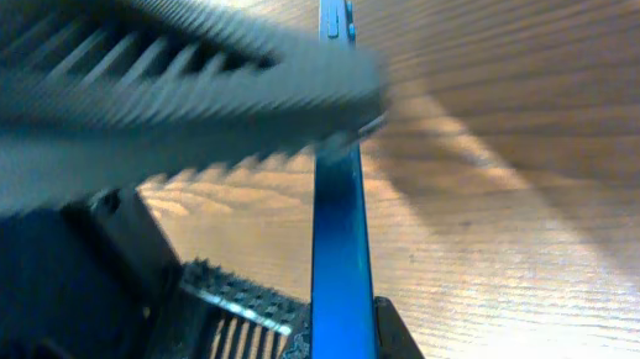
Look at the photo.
Prompt: Does the spot at 225,283 sit beyond the 8 centimetres mark from the camera? Answer in JSON.
Response: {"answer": true}

Prompt: Does the spot at 481,136 sit beyond the 10 centimetres mark from the camera? Answer in JSON.
Response: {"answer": true}

Prompt: Does the spot at 304,210 sit beyond the 12 centimetres mark from the camera? Answer in JSON.
Response: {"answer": true}

Prompt: Does the spot at 332,334 sit beyond the 4.6 centimetres mark from the camera? Answer in JSON.
Response: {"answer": true}

Prompt: Does the spot at 248,332 sit beyond the 9 centimetres mark from the camera? Answer in JSON.
Response: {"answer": true}

Prompt: Does the spot at 203,318 sit beyond the 21 centimetres mark from the camera? Answer in JSON.
Response: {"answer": false}

